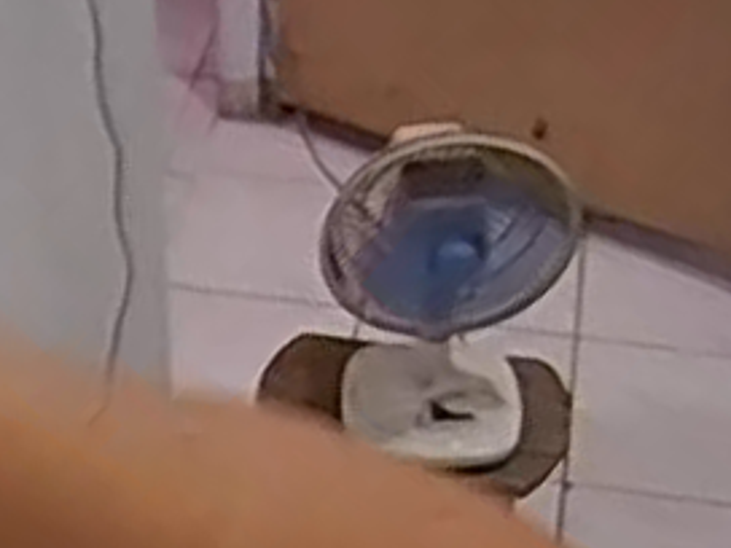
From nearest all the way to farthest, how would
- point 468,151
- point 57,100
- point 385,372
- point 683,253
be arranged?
1. point 57,100
2. point 468,151
3. point 385,372
4. point 683,253

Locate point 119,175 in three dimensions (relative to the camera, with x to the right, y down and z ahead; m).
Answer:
(-0.200, -0.080, 1.443)

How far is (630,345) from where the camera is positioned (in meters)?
2.298

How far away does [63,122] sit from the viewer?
1339 mm

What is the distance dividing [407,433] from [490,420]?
92 millimetres

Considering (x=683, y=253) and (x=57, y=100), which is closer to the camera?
(x=57, y=100)

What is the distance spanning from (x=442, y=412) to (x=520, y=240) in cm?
20.7

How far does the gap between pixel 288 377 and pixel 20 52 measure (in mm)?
534

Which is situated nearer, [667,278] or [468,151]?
[468,151]

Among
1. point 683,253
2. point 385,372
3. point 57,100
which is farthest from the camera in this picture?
point 683,253

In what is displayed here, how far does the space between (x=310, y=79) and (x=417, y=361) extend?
3.950 feet

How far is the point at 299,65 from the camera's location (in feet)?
9.046

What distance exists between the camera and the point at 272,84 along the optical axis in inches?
110.26

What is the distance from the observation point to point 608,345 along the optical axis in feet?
7.525

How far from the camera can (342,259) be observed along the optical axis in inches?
60.57

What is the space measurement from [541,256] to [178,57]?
4.877 feet

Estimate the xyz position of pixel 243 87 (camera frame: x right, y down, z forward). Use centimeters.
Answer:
(-19.4, -29.7, 281.1)

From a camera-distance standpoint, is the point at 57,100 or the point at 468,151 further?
the point at 468,151

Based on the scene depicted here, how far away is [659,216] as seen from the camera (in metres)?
2.793

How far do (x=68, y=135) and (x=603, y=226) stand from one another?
4.350ft

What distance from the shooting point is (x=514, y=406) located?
1627 mm

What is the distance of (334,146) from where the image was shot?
286.3cm

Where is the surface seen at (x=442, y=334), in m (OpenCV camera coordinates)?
(0.070, 0.055, 1.591)
